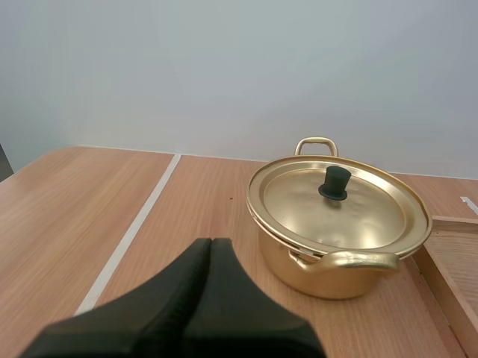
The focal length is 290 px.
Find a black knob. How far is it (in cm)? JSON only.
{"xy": [335, 182], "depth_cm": 26.8}
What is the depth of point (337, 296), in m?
0.26
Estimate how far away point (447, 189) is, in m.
0.45
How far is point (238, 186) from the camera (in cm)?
43.1
